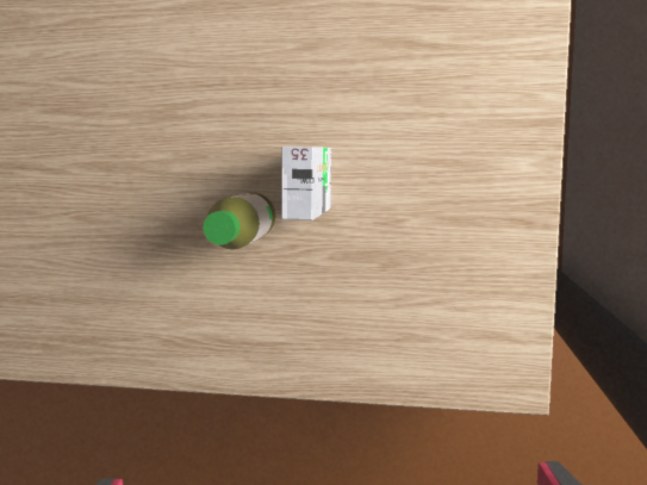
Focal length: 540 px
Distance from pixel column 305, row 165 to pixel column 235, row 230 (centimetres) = 8.7
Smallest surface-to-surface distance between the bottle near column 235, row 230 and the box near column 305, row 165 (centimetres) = 3.3
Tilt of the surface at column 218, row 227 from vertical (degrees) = 90
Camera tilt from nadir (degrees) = 14
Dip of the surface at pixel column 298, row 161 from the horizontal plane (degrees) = 0
